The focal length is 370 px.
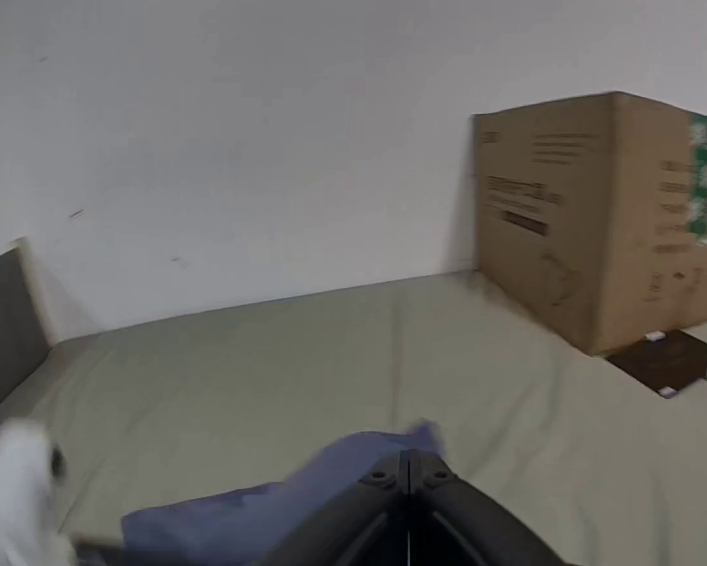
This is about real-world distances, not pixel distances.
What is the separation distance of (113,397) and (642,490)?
952 mm

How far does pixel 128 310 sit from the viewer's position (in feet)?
3.481

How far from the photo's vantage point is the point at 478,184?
1048mm

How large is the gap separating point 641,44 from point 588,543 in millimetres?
1626

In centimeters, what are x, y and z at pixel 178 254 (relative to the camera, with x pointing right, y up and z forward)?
(-52.8, 8.9, 103.2)

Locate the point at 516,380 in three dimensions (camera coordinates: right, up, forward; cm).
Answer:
(27.5, -16.6, 56.6)

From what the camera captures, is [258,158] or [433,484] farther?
[258,158]

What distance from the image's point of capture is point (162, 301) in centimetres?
106.9

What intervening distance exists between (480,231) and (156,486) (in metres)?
1.049

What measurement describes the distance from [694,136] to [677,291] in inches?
12.96

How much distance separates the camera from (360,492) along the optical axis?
3.22 inches

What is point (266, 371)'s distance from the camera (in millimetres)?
715

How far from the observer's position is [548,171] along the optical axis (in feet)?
2.212

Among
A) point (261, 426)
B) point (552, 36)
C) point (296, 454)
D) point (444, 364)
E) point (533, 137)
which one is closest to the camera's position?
point (296, 454)

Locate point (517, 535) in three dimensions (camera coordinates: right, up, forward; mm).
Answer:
(32, -52, 58)

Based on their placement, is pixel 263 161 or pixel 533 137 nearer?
pixel 533 137

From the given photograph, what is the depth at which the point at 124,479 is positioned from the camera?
17.71 inches

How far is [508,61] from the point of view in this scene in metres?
0.943

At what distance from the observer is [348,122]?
975 millimetres

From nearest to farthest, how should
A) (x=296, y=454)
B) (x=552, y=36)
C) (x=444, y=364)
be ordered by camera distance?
(x=296, y=454) < (x=444, y=364) < (x=552, y=36)

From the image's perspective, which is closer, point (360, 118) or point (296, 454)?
point (296, 454)

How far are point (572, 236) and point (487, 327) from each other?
0.270 meters

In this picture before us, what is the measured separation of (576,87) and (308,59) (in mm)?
876
